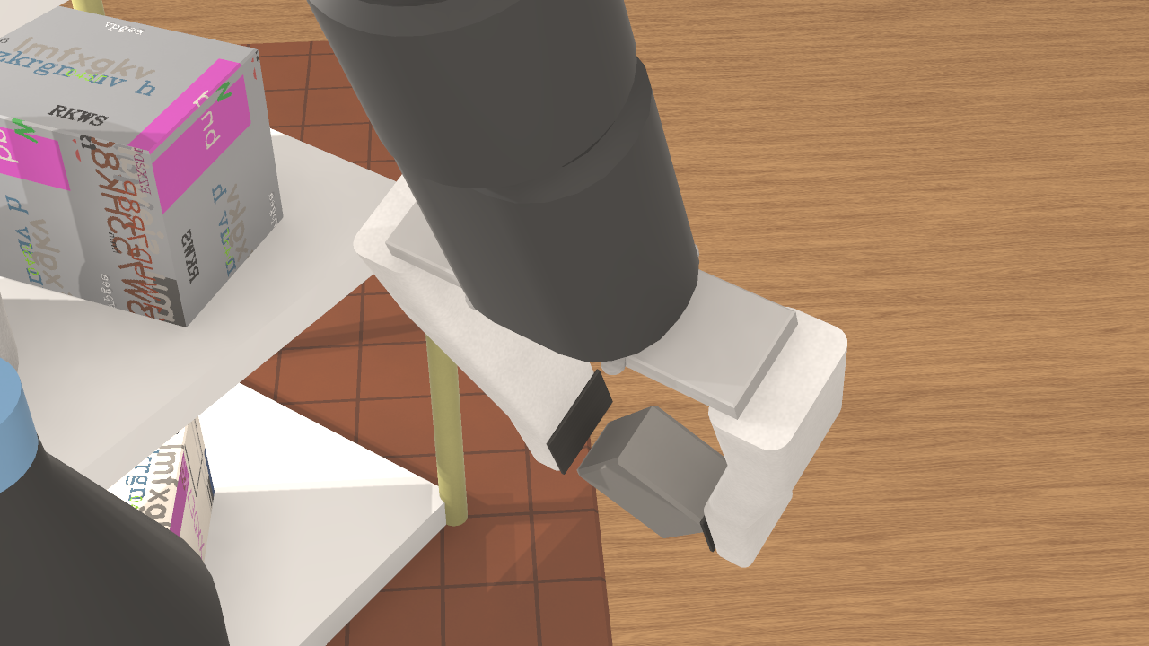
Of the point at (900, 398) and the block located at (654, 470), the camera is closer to the block located at (654, 470).
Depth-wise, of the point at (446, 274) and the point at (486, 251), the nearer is the point at (486, 251).
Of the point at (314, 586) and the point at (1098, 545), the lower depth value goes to the point at (314, 586).
